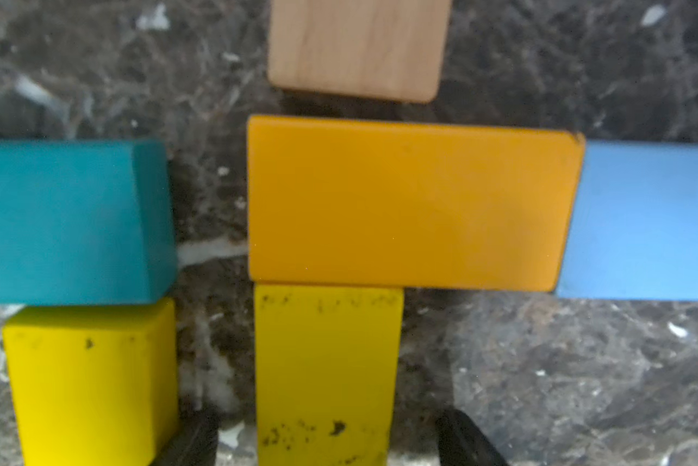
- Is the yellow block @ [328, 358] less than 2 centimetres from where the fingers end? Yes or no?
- No
